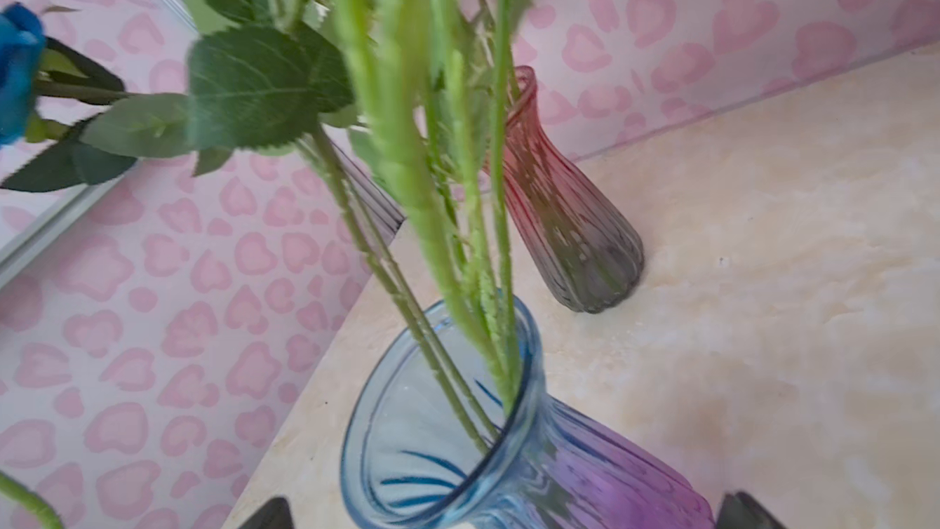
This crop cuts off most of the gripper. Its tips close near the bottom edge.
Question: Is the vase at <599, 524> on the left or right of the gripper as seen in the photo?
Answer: From what I can see, right.

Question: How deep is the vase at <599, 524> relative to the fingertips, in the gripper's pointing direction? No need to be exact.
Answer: That'd be 7 centimetres.

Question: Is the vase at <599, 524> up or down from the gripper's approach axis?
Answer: Shift down.

